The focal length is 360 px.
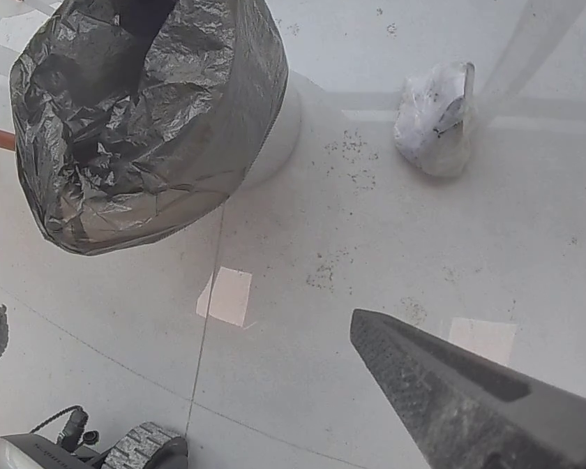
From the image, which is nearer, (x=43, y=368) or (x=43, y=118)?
(x=43, y=118)

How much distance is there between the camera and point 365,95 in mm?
416

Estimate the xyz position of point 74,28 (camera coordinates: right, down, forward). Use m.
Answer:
(-0.194, -0.185, 0.252)

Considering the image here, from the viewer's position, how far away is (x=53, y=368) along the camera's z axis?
0.608m

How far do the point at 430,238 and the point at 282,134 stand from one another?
0.204 m

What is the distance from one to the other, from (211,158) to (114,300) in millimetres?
402

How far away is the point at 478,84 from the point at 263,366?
0.415 m

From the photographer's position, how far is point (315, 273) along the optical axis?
448 millimetres

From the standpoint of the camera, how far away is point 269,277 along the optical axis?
46.4 centimetres

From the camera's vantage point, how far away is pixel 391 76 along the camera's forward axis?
1.329 ft

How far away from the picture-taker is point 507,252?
386mm

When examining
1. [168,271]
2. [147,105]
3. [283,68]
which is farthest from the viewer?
[168,271]

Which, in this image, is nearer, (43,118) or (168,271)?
(43,118)

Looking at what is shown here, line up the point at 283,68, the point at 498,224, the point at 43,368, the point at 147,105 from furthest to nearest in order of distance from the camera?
the point at 43,368 > the point at 498,224 > the point at 283,68 > the point at 147,105

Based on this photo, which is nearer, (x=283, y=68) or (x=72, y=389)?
(x=283, y=68)

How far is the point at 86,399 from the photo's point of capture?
57.9 cm

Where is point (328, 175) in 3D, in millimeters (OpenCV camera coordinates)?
(43, -68, 436)

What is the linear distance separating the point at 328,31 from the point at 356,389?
432 mm

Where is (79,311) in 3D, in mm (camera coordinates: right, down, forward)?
(-361, 153, 574)

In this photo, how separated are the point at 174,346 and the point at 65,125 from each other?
0.362m

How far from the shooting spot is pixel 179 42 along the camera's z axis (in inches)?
8.96

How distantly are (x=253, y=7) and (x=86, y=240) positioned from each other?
0.722ft

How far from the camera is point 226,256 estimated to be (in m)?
0.480
